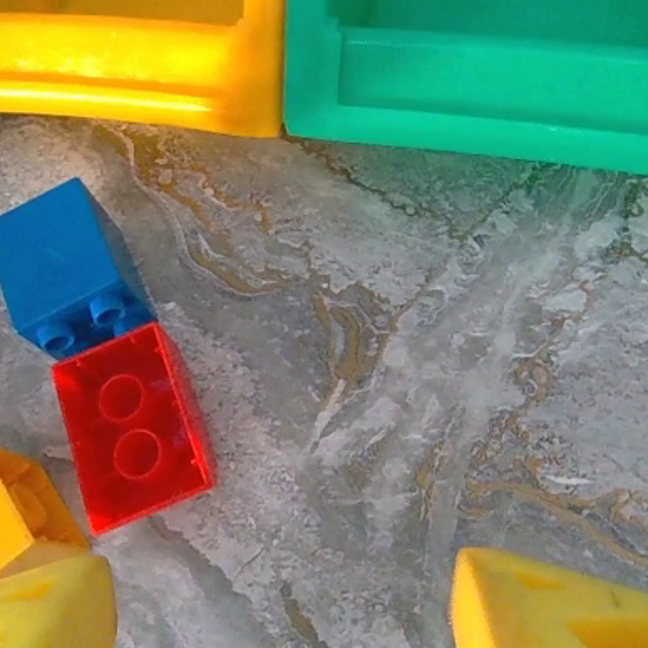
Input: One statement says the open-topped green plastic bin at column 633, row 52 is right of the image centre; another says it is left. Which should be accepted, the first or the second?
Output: the first
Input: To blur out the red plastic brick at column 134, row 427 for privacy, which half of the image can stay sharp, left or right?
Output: right
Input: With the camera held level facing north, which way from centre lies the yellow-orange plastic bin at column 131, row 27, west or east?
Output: west
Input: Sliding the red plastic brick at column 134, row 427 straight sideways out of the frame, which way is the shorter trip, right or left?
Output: left
